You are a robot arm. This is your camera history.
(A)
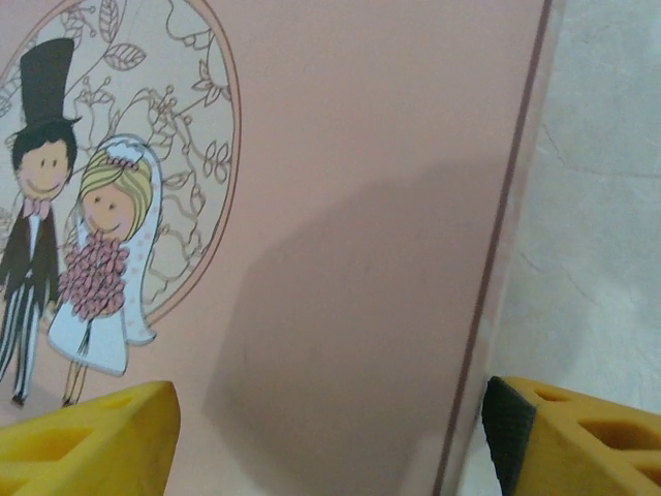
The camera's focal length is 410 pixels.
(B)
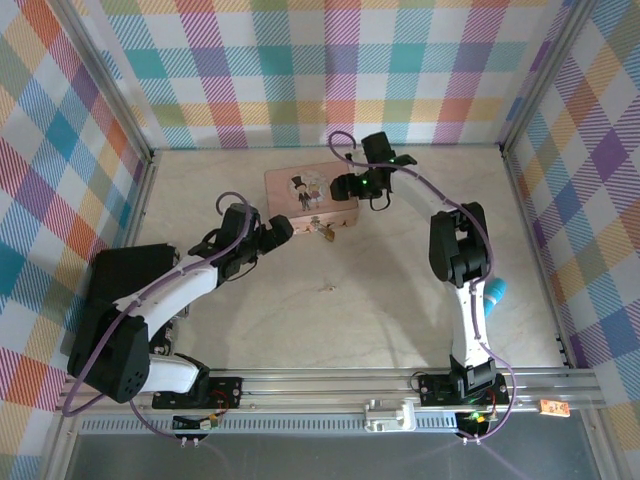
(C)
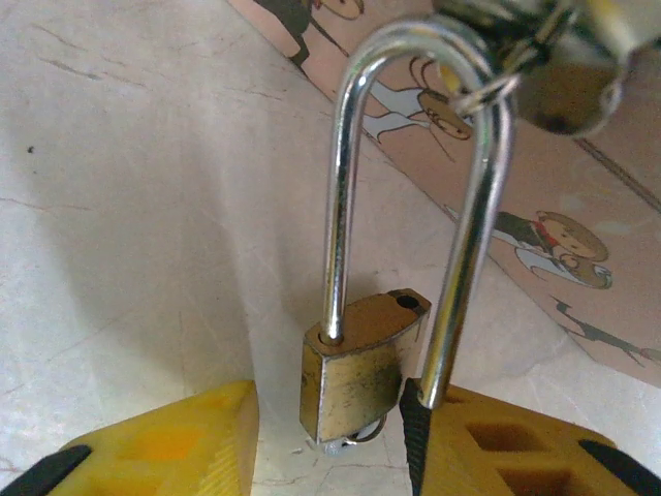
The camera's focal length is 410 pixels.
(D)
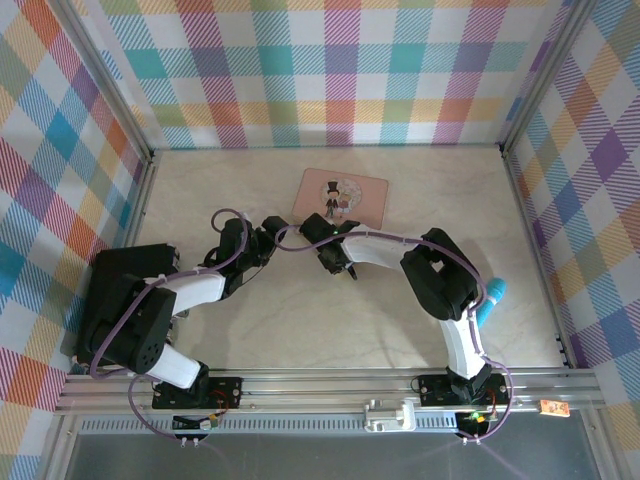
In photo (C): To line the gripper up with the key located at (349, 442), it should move 0.2 inches to the right and 0.3 inches down.
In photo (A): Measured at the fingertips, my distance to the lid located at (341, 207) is 1.8 inches.
